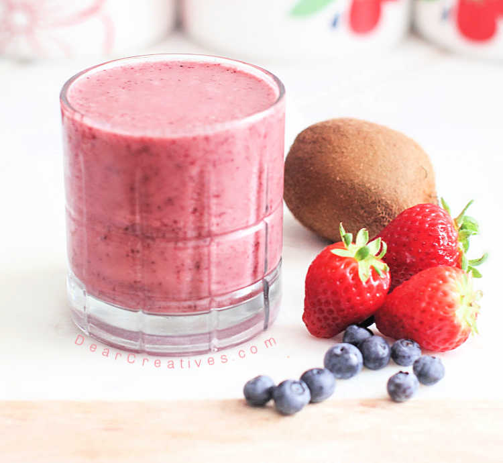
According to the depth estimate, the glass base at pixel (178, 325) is 509 millimetres from the camera.
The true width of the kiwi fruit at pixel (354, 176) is 48 millimetres.
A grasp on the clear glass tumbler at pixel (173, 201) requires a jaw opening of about 80 millimetres.
